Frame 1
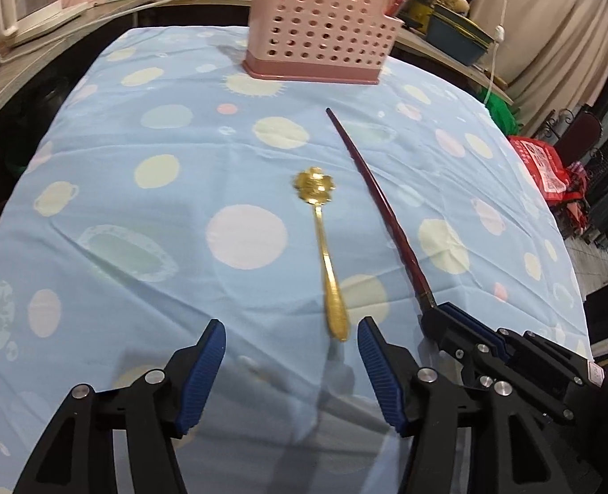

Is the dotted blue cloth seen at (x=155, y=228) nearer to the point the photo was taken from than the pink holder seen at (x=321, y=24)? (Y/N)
Y.
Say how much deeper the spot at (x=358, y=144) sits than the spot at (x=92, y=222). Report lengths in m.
About 0.096 m.
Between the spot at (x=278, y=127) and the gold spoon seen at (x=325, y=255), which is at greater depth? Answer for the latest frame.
The spot at (x=278, y=127).
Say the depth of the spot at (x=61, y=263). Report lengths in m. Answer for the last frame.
About 0.122 m.
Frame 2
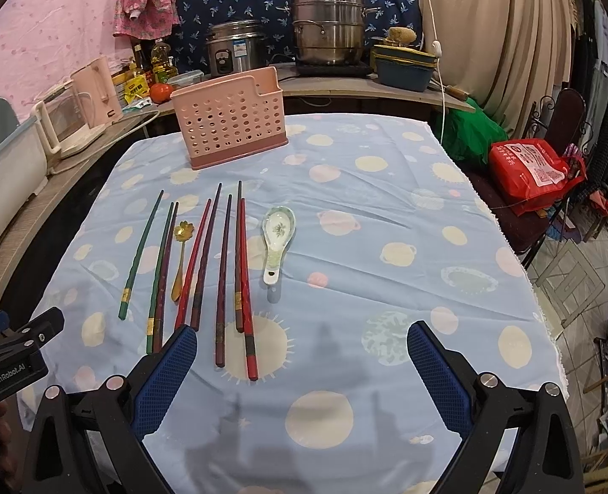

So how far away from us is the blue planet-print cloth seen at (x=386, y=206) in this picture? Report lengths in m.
About 0.326 m.
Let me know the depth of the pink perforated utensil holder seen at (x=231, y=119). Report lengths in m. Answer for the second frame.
About 0.394 m.
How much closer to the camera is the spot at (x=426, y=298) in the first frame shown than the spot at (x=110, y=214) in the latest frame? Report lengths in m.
0.199 m.
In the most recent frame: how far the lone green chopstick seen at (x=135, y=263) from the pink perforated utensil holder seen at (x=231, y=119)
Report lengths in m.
About 0.276 m.
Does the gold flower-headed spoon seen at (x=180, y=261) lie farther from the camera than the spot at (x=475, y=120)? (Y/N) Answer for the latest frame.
N.
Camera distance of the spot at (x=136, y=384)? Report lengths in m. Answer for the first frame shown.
About 0.065 m.
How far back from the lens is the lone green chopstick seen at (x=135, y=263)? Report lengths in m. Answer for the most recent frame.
About 0.286 m.
